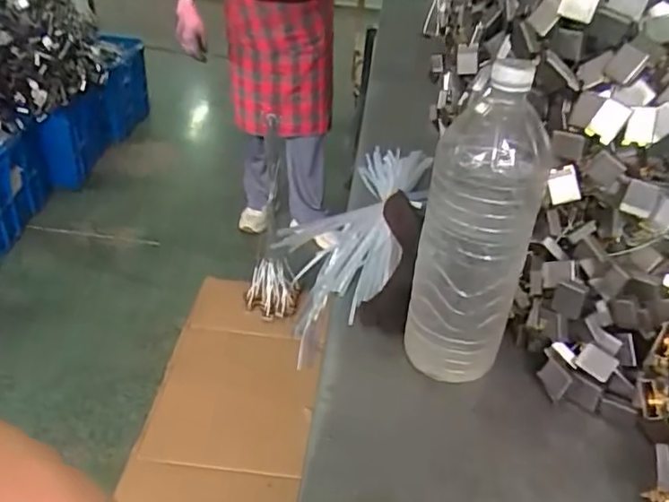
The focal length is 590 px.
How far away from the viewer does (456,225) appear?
51.7 cm

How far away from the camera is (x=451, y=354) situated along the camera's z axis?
0.59m

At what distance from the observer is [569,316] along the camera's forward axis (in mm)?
561

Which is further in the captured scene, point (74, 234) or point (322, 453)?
point (74, 234)

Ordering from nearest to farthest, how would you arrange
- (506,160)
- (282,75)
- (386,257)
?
1. (506,160)
2. (386,257)
3. (282,75)

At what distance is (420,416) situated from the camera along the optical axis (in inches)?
22.67

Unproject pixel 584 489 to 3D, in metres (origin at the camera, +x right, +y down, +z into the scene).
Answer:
(0.222, 0.213, 0.527)

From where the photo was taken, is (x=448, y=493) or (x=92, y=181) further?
(x=92, y=181)

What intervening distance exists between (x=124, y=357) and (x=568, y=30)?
142.6cm

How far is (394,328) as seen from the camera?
0.66m

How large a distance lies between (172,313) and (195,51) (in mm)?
768

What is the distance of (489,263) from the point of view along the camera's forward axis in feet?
1.71

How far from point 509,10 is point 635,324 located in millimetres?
373

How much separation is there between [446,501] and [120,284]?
1526 millimetres

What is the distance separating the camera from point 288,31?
4.963 ft

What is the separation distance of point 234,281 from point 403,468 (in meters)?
1.39

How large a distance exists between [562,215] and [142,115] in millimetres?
2260

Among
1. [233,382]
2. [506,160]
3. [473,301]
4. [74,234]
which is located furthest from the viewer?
[74,234]

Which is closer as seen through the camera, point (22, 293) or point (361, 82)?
point (22, 293)

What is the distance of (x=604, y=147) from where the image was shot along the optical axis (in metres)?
0.56

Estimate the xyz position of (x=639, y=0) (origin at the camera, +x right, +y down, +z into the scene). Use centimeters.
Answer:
(27.9, -22.9, 54.1)

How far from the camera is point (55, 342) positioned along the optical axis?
65.08 inches

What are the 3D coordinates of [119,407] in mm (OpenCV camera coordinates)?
(-534, 389, 1472)
